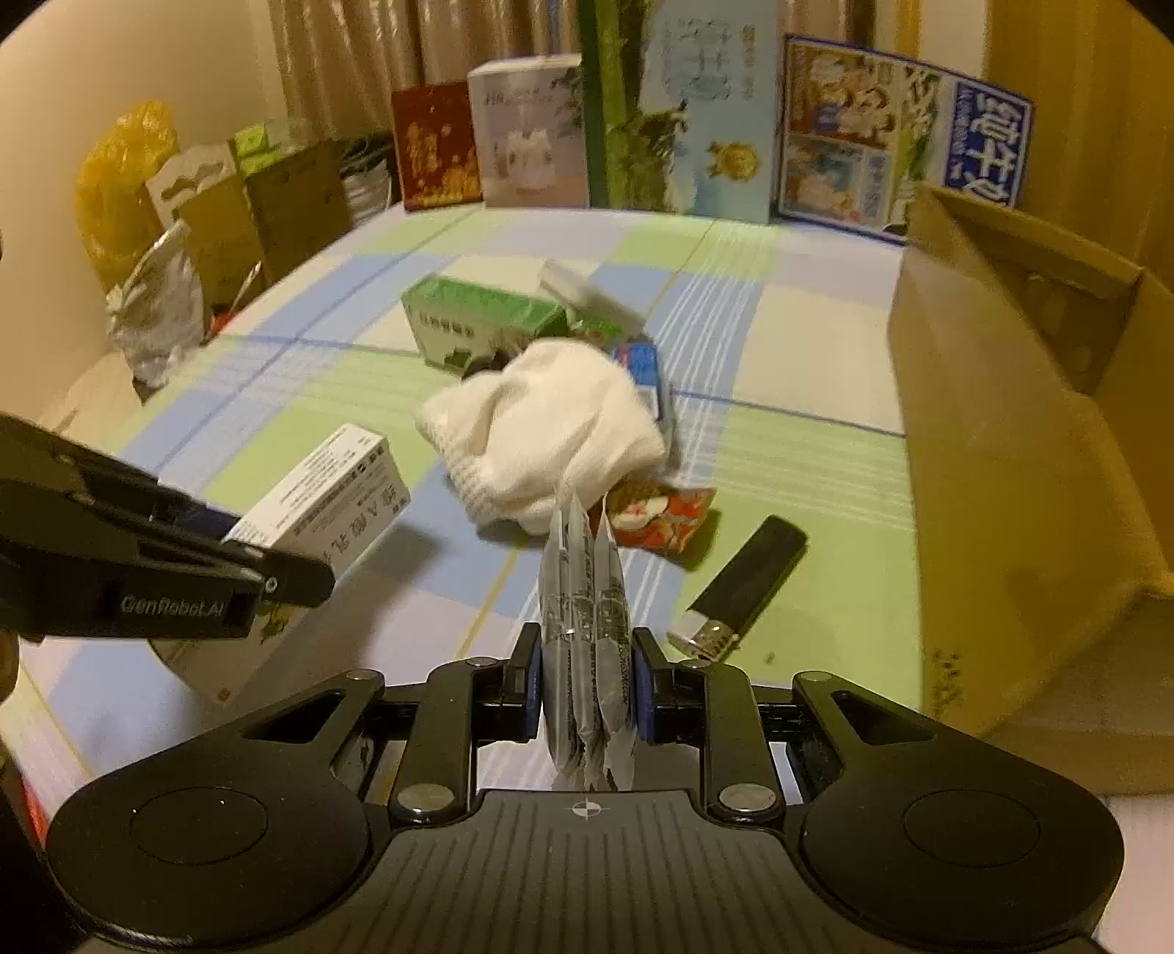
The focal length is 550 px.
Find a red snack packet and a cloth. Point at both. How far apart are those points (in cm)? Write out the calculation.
Red snack packet: at (650, 514), depth ~ 23.5 cm
Cloth: at (564, 415), depth ~ 22.9 cm
Offset in the image plane ~ 5.5 cm
Depth offset = 23.5 - 22.9 = 0.6 cm
Total distance = sqrt(offset in the image plane**2 + depth offset**2) = sqrt(5.5**2 + 0.6**2) = 5.5 cm
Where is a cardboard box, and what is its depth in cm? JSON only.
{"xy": [1033, 346], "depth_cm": 12.3}
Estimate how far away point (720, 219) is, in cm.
52.9
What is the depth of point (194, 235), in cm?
91.2
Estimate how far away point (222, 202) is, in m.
0.874
